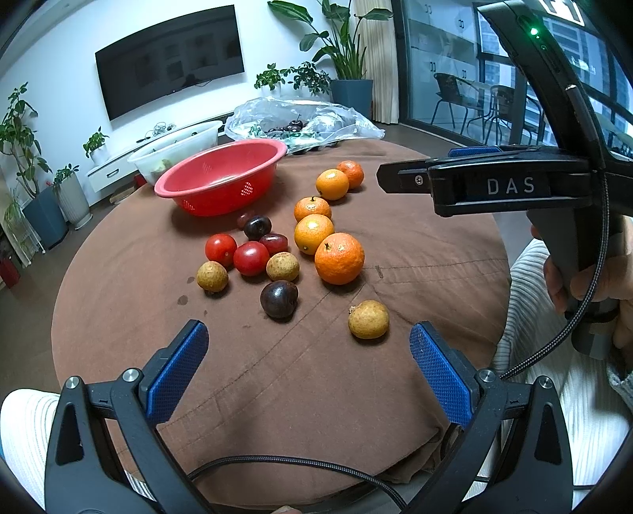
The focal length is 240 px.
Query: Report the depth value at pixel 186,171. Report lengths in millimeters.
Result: Estimated at 356 mm.
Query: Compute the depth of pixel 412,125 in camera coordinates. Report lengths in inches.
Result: It's 93.0 in away.
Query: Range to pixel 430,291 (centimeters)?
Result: Depth: 18.1 cm.
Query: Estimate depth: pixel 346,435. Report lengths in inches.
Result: Looks like 4.4 in.
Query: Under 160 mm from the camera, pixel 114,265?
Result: no
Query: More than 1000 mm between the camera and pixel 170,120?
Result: yes
